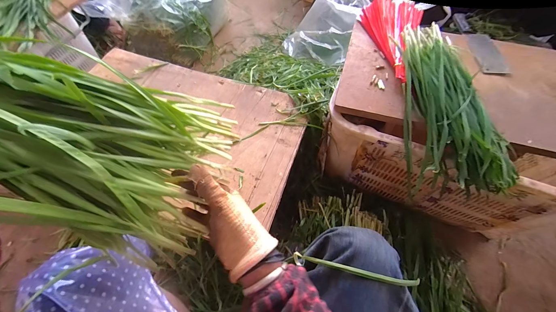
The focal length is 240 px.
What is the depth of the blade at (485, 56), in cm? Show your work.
Opposite edges: (465, 34), (510, 72)
Actual span ≈ 15.9 cm
Span in pixels = √((510 - 465)² + (72 - 34)²) = 59 px
Distance = focal length × actual span / span in pixels = 240 × 15.9 / 59 = 64.7 cm
